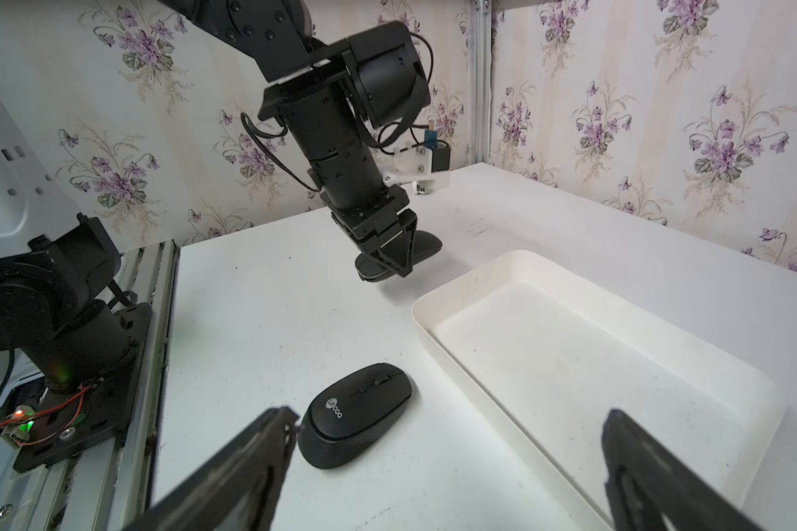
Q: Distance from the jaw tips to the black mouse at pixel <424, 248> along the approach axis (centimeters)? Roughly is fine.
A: 29
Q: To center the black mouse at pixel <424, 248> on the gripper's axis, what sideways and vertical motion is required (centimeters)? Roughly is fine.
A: 2 left and 10 down
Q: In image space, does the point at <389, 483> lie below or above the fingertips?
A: below
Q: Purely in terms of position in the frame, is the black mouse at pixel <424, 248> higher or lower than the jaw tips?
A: higher
